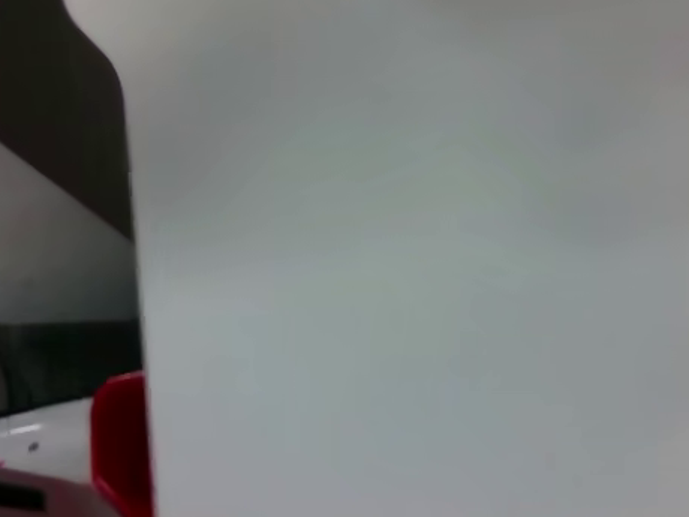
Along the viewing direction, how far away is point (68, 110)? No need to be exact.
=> approximately 31 inches
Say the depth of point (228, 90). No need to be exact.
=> approximately 14 inches
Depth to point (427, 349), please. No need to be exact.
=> approximately 11 inches
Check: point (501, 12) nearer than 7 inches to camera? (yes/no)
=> no
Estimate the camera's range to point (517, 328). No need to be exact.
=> approximately 11 inches
